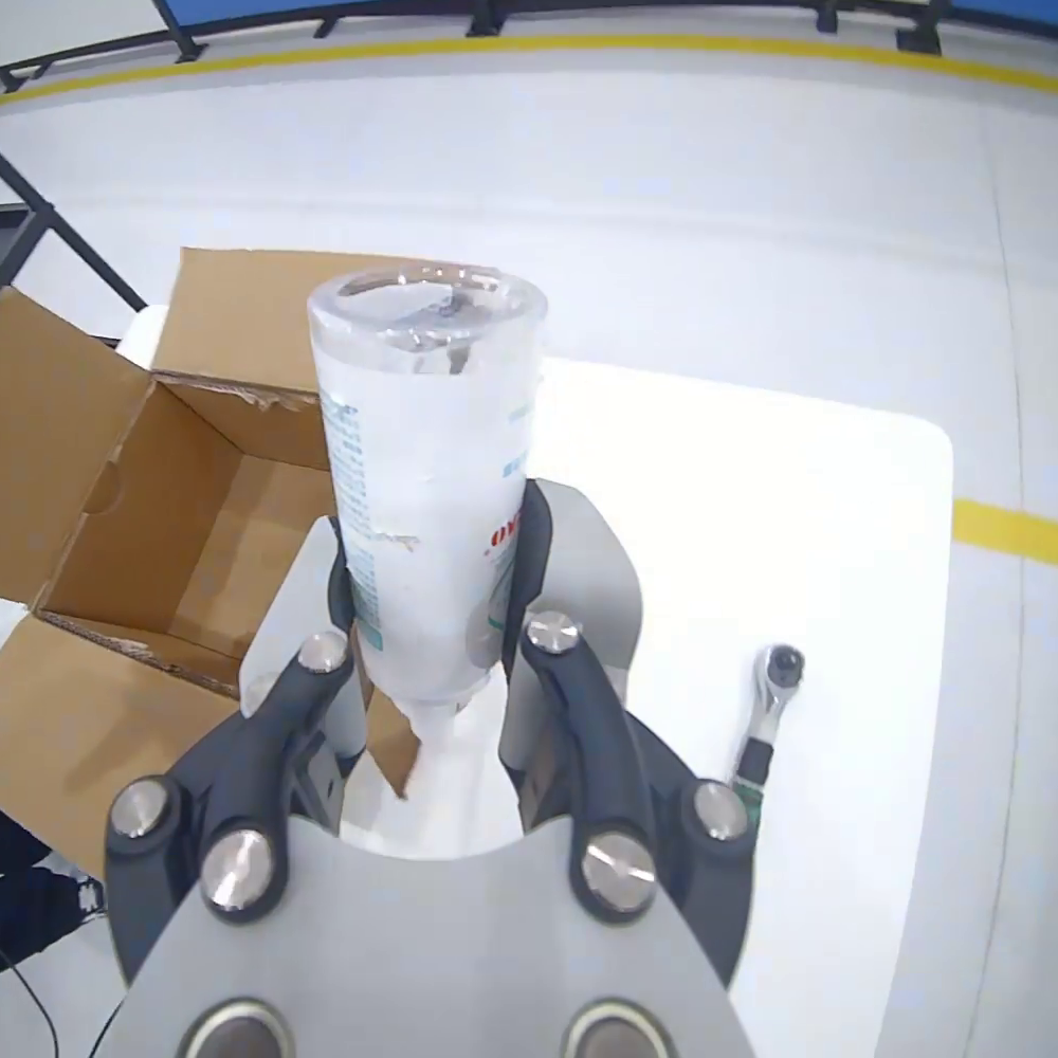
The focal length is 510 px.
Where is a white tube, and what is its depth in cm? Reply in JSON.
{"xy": [427, 358], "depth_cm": 7.5}
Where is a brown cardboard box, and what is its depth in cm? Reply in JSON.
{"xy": [150, 512], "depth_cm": 48.8}
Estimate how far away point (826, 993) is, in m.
0.335
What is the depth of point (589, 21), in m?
1.780
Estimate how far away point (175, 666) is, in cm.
35.4
